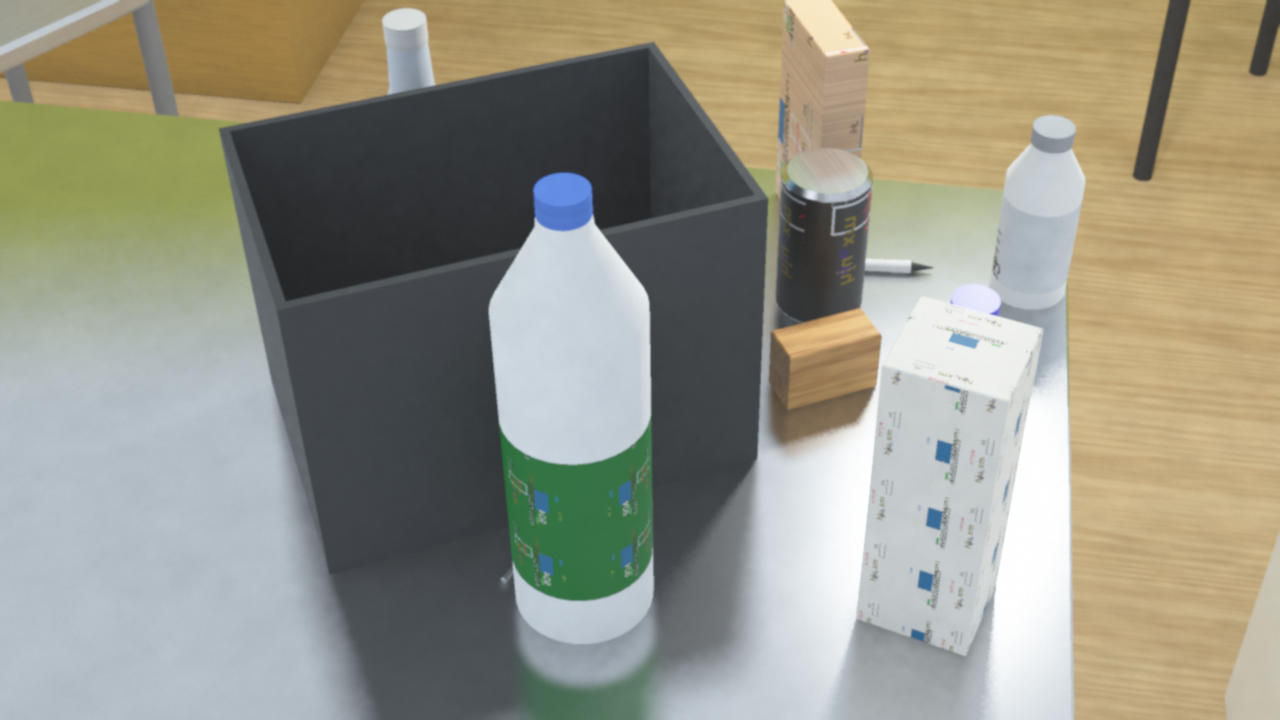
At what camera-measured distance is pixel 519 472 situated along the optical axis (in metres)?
0.970

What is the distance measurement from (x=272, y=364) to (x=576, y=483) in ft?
0.992

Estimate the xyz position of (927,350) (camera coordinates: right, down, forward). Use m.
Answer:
(0.158, -0.005, 0.931)

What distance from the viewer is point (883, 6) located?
2891mm

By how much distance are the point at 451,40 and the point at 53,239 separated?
1523 mm

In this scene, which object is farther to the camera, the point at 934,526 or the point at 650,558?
the point at 650,558

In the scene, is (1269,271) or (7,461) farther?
(1269,271)

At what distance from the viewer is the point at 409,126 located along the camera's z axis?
3.727ft

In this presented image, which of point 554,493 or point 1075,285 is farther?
point 1075,285

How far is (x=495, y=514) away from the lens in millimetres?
1114

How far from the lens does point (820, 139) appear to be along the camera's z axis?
4.188ft

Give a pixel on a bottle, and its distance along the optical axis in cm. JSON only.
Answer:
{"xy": [1039, 218], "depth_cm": 123.4}

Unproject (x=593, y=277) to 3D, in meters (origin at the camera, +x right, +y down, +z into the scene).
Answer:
(-0.024, -0.043, 0.891)

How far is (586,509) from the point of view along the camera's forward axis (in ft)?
3.186

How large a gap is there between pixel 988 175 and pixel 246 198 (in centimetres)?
166.2

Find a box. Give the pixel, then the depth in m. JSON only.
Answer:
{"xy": [944, 470], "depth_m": 0.949}

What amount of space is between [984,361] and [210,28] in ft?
6.438

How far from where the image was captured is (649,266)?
1.027m

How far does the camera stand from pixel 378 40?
9.285 ft
